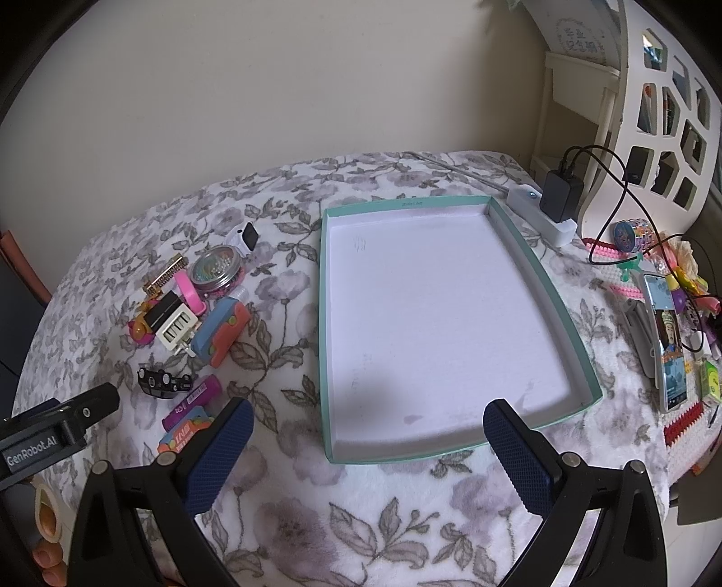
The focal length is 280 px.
[request] camera to the spot at (226, 448) distance pls
A. 8.0 cm B. 4.5 cm
[reply] A
[request] Depth reading at the spot at (321, 153)?
A. 50.6 cm B. 29.4 cm C. 87.0 cm
[reply] A
[request] Distance, the spot at (541, 500) to the spot at (226, 448)?
A. 10.3 cm B. 3.3 cm C. 1.9 cm D. 5.8 cm
[reply] A
[request] Is the spot at (538, 238) less than 20 cm out from the lens?
A. No B. Yes
[reply] A
[request] Along the viewing direction, how far away is the spot at (138, 417)?
A. 22.0 cm B. 31.0 cm
[reply] A
[request] please estimate depth for the spot at (541, 500)
A. 5.5 cm B. 3.4 cm
[reply] A
[request] What distance separates the spot at (303, 409) from the camera?
A. 7.1 cm B. 39.4 cm C. 22.3 cm D. 12.6 cm
[reply] C
